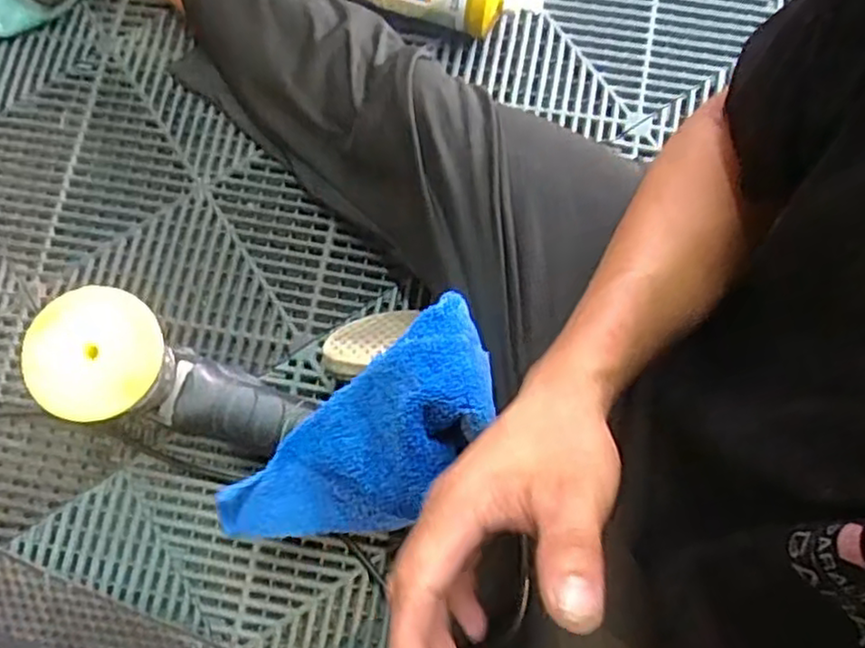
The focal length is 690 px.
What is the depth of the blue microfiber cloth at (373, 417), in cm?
51.8
